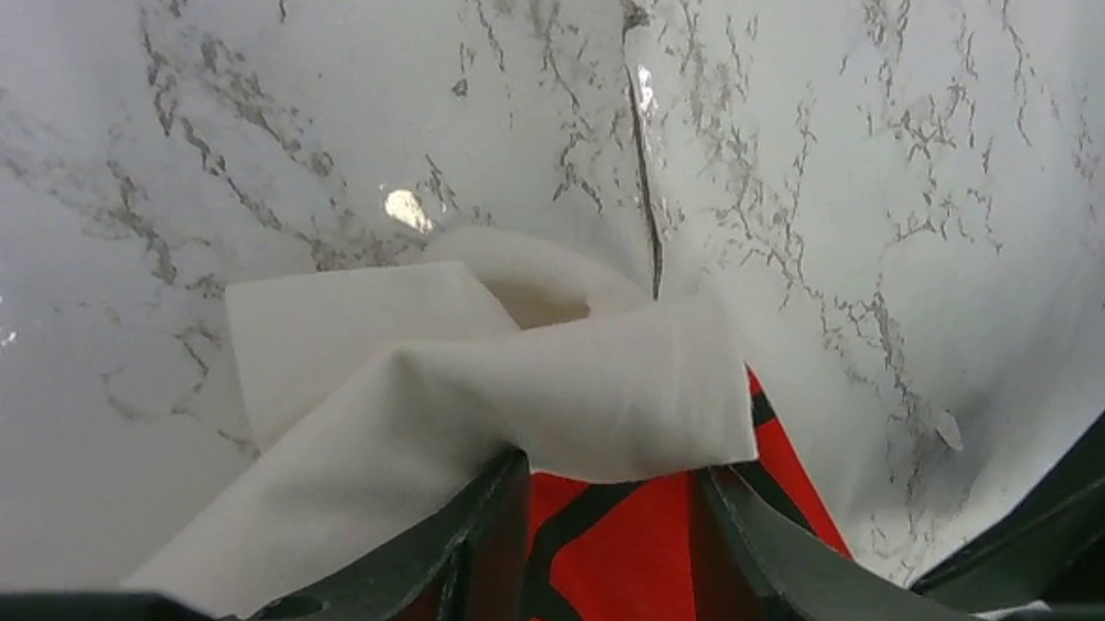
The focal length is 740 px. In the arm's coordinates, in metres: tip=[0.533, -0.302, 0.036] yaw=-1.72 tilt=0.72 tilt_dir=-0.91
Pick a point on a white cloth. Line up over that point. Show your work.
White cloth: pixel (389, 378)
Where the gripper would land: (602, 459)
Gap right in the image ≈ -0.037 m
Gap up in the image ≈ 0.021 m
Image right, in the arm's axes = (cos(yaw), sin(yaw)) = (cos(-1.72), sin(-1.72)) = (-0.149, -0.989)
Image up, in the arm's axes = (-sin(yaw), cos(yaw)) = (0.989, -0.149)
Move = gap right · image right + gap up · image up = -0.037 · (-0.149, -0.989) + 0.021 · (0.989, -0.149) = (0.026, 0.033) m
Goal = tip + move = (0.533, -0.302) + (0.026, 0.033) = (0.559, -0.269) m
Distance to move = √(0.026² + 0.033²) = 0.042 m
Lined up to begin with (within 0.02 m)? 0.042 ≥ 0.02, so no
